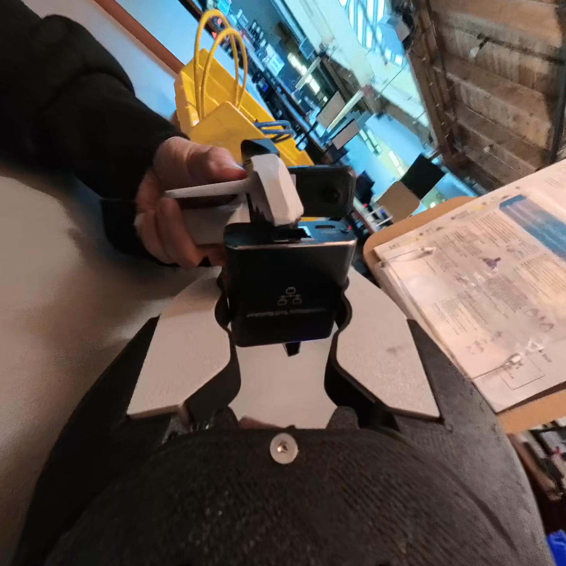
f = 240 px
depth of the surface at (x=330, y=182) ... 20.8 cm.
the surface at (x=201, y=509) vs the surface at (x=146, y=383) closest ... The surface at (x=201, y=509).
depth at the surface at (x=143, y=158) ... 16.7 cm.
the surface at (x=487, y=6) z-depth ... 316.0 cm.
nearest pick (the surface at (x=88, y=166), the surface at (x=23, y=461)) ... The surface at (x=23, y=461).
